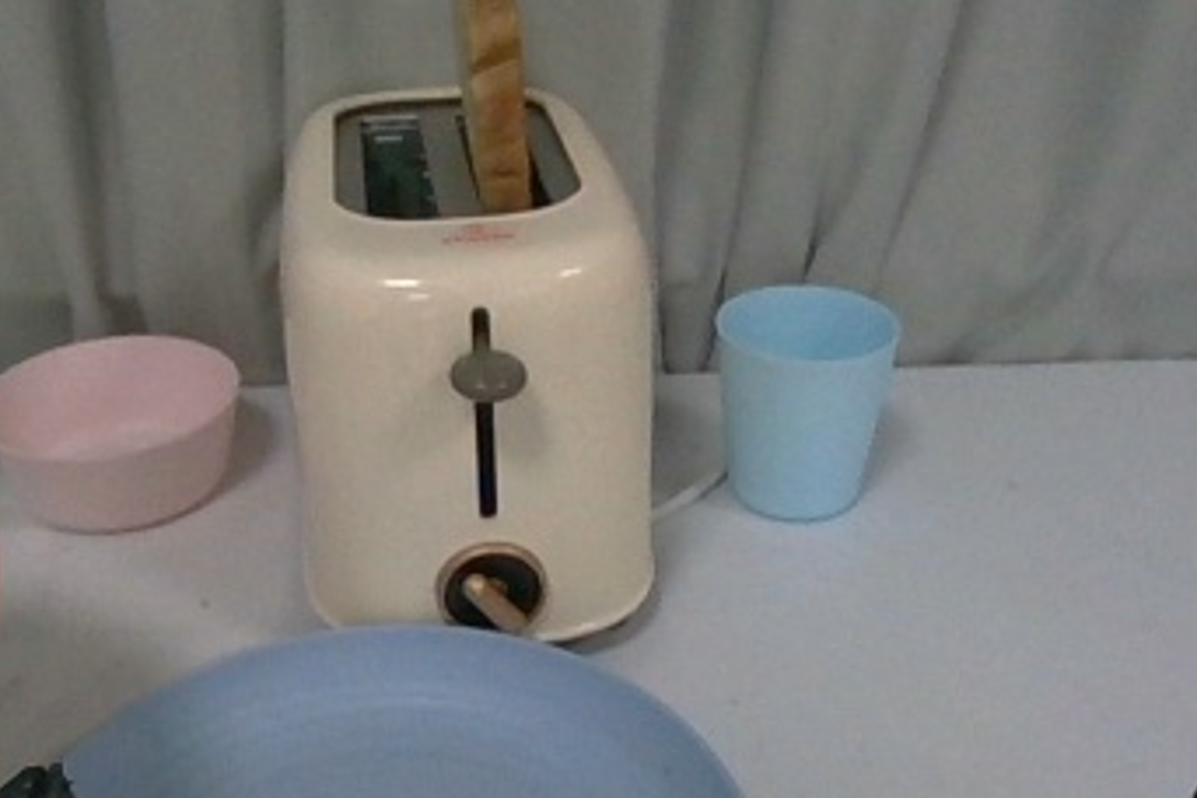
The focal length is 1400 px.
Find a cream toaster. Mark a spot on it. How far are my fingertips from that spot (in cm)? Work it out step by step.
Where the fingertips would meet: at (579, 774), depth ≈ 10.0 cm
Cream toaster: at (463, 341), depth ≈ 45.0 cm
Ahead = object depth - fingertip depth = 45.0 - 10.0 = 35.0 cm
Right of the fingertips ≈ -1.0 cm
Down from the fingertips ≈ -6.1 cm
Total distance = √(ahead² + right² + down²) = √(35.0² + (-1.0)² + (-6.1)²) = 35.5 cm
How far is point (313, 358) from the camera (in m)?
0.473
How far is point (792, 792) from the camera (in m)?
0.466
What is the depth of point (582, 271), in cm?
45.9
